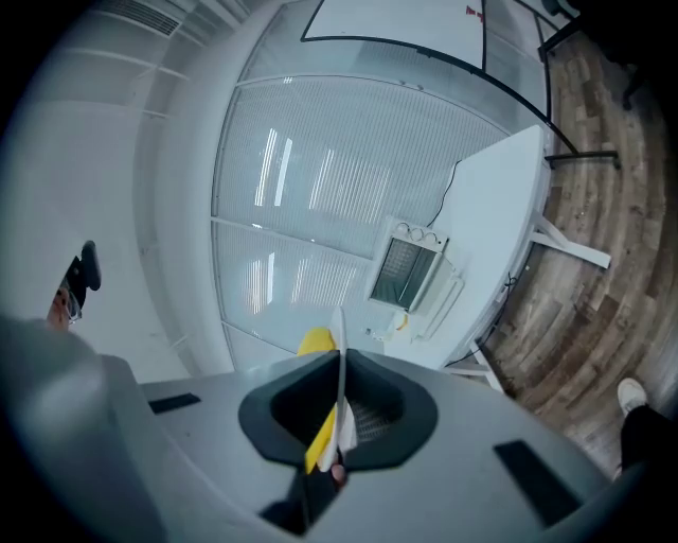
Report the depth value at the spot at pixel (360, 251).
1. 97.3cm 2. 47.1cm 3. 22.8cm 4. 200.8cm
1
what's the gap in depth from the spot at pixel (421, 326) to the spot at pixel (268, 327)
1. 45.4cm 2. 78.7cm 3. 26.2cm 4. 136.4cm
2
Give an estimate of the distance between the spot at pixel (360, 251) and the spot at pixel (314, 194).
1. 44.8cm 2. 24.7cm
1
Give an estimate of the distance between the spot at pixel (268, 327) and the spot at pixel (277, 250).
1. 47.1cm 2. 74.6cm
2
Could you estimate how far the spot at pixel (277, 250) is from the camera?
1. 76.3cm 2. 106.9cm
2
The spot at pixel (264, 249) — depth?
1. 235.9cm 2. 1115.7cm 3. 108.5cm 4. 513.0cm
3
